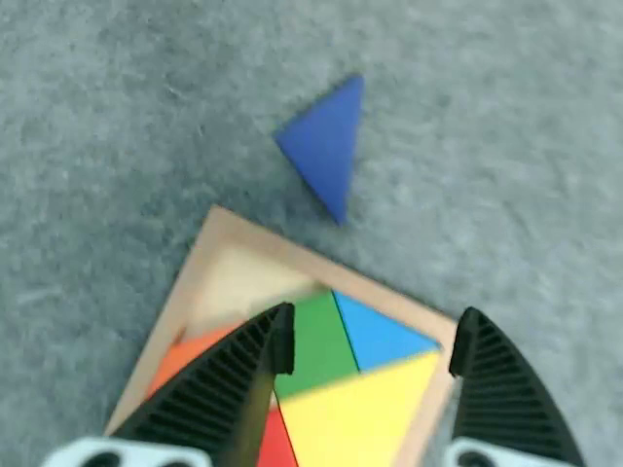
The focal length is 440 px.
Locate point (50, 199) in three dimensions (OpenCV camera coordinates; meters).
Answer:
(-0.131, -0.016, 0.211)

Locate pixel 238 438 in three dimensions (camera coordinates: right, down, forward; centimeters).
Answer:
(-1.6, 3.8, 8.1)

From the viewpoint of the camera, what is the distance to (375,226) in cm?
19.2

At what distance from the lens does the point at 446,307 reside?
185 millimetres

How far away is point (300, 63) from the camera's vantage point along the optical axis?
0.205 metres

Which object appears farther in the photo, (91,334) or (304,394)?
(91,334)

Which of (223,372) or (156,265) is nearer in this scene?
(223,372)

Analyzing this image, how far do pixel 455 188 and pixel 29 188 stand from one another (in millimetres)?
200

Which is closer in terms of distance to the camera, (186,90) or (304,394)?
(304,394)

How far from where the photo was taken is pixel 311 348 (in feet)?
0.591

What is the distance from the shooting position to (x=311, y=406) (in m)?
0.178

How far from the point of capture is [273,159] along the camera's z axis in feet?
0.660

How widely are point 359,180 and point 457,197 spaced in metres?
0.043

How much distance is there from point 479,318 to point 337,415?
0.091 m

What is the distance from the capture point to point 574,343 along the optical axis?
17.8 centimetres

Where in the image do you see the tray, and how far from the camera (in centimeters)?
(239, 282), 19.4 centimeters

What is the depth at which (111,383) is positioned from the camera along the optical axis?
198 mm
